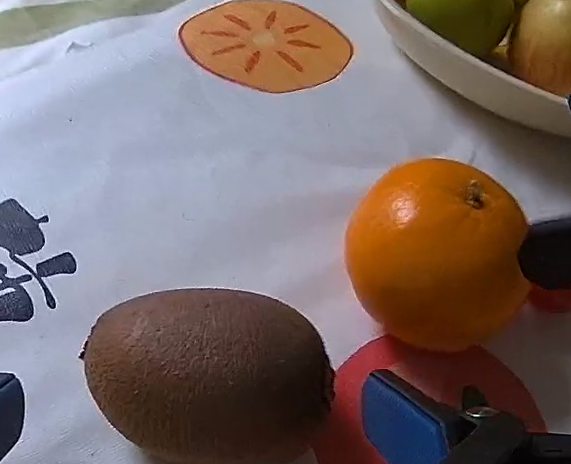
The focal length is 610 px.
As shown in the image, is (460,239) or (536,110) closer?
(460,239)

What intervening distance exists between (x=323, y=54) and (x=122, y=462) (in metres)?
0.209

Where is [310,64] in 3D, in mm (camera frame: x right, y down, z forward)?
(13, -79, 281)

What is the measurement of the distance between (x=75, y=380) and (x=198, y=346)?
0.057 metres

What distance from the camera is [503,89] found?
24.5 centimetres

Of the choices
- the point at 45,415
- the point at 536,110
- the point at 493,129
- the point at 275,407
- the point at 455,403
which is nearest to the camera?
the point at 275,407

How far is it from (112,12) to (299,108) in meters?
0.439

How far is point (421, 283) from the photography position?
16.5cm

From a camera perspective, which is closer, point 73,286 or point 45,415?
point 45,415

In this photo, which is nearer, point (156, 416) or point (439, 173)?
point (156, 416)

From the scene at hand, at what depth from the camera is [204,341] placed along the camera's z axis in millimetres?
134

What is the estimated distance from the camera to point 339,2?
0.324 m

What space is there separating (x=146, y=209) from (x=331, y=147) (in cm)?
8.0

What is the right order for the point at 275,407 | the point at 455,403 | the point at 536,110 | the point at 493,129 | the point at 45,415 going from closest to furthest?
the point at 275,407 → the point at 45,415 → the point at 455,403 → the point at 536,110 → the point at 493,129

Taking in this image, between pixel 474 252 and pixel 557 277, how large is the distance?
0.030 m

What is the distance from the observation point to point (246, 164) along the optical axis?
0.768 feet

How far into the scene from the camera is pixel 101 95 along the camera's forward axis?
0.819 feet

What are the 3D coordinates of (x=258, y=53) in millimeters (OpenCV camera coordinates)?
(-11, -85, 282)

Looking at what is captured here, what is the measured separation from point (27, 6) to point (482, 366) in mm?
605

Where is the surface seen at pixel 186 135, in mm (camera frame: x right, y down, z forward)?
(-39, -39, 240)

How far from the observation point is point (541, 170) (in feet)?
0.850

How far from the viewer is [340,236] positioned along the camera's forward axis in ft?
0.714

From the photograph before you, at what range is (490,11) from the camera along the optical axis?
261mm
